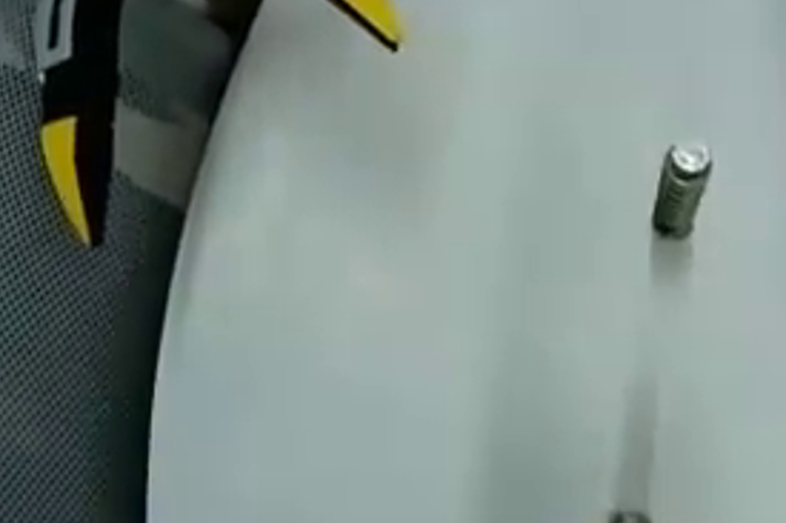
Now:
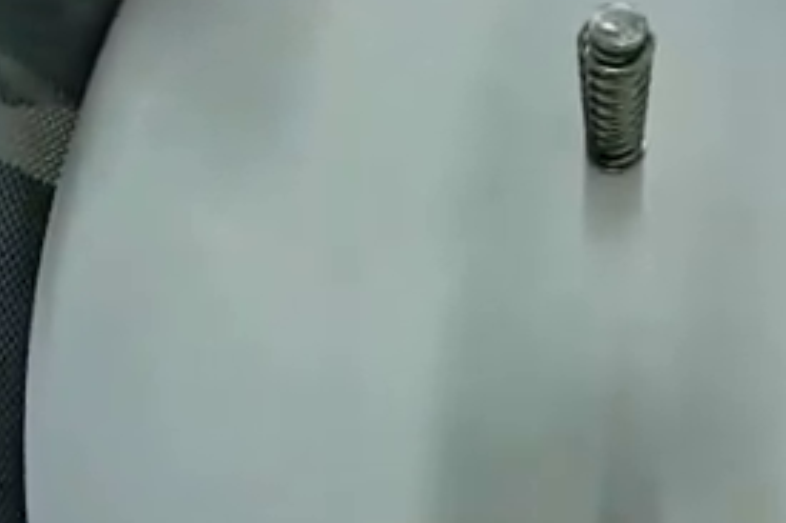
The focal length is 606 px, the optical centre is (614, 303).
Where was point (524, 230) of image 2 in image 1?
[605, 280]
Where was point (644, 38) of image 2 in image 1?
[706, 165]
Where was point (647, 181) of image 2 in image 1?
[695, 252]
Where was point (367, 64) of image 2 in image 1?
[480, 139]
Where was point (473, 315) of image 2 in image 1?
[566, 340]
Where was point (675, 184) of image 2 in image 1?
[715, 252]
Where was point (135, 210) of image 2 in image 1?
[272, 236]
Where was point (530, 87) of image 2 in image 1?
[610, 171]
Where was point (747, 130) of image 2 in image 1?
[768, 213]
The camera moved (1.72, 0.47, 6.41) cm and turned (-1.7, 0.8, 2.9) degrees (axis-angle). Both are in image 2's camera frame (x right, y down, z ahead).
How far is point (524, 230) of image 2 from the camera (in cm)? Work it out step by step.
In image 1: (605, 280)
Lens distortion: small
Without the rotation = (605, 280) rotated by (1.7, -0.8, -2.9) degrees = (595, 263)
Parallax in x = 595 - 524 = 71 px
Pixels from centre = 595 - 614 = -19 px
Depth = (focal length * move right - pixels from centre * move ahead) / parallax = (606 * 1.72 - (-19) * 6.41) / 71 = (1042.32 - (-121.79)) / 71 = 1164.11 / 71 = 16.4 cm
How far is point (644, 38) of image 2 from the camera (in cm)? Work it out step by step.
In image 1: (706, 165)
Lens distortion: too large to triangulate
Estimated depth: about 11.0 cm
